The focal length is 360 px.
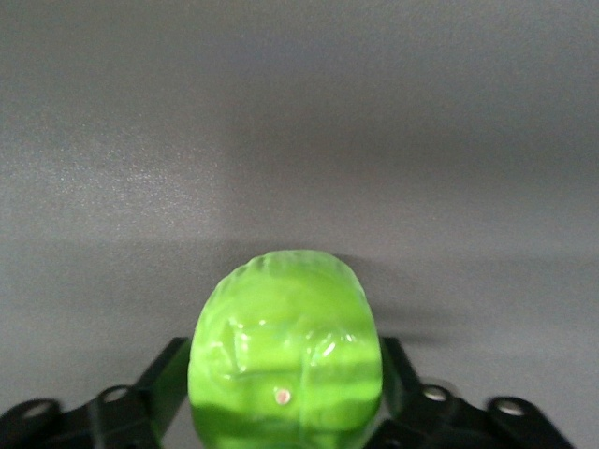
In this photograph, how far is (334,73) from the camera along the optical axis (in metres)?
0.17

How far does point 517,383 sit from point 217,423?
0.14 m

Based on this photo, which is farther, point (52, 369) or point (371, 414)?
point (52, 369)

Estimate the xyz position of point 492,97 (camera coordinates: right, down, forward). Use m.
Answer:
(0.088, -0.059, 0.165)

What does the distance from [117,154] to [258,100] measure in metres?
0.07

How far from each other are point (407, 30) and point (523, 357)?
0.526ft

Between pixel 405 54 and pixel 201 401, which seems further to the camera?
pixel 405 54

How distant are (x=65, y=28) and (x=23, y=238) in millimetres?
100

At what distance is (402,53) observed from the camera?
165 millimetres

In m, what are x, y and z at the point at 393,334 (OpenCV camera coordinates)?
(0.042, 0.050, 0.166)

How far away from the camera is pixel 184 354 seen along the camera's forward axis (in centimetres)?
14.5

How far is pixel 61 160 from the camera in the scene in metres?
0.17

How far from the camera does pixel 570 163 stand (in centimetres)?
16.5

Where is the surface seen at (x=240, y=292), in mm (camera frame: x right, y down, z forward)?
(-20, 22, 119)

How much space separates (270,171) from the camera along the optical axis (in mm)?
166

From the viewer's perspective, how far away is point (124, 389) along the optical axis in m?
0.12

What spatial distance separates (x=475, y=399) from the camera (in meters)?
0.17

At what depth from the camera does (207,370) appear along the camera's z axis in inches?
4.42

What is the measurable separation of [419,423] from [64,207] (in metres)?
0.17

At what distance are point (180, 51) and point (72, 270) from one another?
0.11 m
